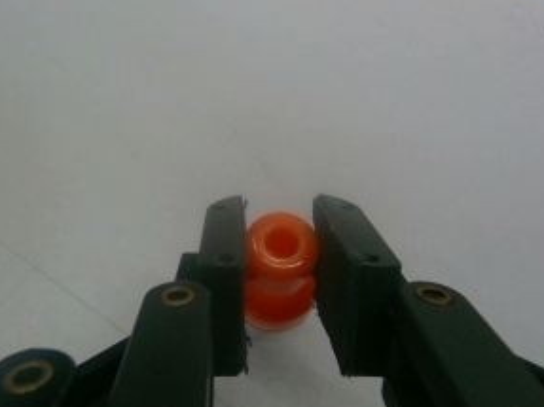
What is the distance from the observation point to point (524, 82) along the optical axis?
0.716 feet

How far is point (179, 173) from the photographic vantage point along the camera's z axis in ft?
0.563

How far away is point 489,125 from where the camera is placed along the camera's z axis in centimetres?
20.0

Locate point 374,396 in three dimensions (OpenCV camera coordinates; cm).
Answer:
(3.2, 6.0, 13.0)

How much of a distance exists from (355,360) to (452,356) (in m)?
0.024

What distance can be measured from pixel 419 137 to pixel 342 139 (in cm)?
3.6

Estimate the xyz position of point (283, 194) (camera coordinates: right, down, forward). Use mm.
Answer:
(4, -4, 170)

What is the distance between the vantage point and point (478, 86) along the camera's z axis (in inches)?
8.43

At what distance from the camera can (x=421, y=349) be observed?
0.202 feet

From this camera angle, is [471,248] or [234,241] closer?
[234,241]

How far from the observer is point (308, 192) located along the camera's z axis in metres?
0.171

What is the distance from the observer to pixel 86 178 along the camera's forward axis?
16.7cm

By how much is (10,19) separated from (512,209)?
0.274 m

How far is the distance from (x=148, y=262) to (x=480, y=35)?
0.218m

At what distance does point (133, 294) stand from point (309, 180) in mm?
83

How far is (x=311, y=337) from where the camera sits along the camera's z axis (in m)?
0.138

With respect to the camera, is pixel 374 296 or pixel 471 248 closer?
pixel 374 296

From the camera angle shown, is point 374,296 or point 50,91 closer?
point 374,296

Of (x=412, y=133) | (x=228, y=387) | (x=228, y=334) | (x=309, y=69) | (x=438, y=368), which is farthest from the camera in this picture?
(x=309, y=69)

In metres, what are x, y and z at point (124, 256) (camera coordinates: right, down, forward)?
(-0.055, 0.020, 0.149)

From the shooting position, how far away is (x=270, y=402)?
0.126 metres

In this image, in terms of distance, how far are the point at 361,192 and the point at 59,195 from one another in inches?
4.86

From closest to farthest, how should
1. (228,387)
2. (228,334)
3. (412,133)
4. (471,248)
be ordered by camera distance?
(228,334)
(228,387)
(471,248)
(412,133)
